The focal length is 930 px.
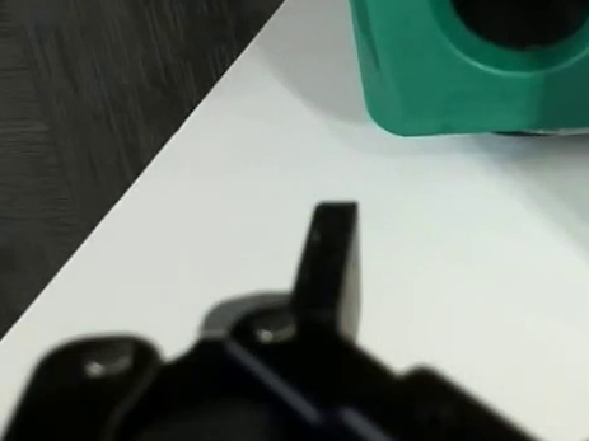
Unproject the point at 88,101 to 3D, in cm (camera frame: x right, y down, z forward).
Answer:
(-37.6, -22.5, 179.0)

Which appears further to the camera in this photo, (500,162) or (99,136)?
(99,136)

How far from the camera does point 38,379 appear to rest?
113 millimetres

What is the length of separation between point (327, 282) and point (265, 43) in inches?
44.15

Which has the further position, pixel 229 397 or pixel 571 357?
pixel 571 357

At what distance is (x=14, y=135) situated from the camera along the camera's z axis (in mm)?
1880

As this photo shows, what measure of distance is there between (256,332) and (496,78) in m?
0.67

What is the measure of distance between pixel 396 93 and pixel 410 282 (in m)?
0.18

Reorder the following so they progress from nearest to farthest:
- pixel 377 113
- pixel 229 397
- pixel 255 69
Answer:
pixel 229 397
pixel 377 113
pixel 255 69

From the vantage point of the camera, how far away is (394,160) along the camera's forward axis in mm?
872

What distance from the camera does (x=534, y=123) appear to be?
0.77 meters

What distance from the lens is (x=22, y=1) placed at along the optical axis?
5.656 feet

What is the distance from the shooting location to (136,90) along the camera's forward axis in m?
1.75

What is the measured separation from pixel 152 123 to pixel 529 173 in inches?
42.84

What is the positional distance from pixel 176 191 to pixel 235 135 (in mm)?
121

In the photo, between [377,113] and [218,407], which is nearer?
[218,407]

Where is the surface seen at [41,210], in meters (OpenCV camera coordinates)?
(-0.494, -0.025, 1.955)

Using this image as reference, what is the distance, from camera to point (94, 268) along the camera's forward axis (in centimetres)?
80.6

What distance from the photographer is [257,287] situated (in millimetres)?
733

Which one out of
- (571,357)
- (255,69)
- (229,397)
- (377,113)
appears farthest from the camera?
(255,69)

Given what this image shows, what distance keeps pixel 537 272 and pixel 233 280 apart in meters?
0.24

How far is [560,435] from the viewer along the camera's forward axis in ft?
1.78

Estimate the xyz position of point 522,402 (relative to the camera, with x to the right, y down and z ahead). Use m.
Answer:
(0.140, 0.112, 0.571)
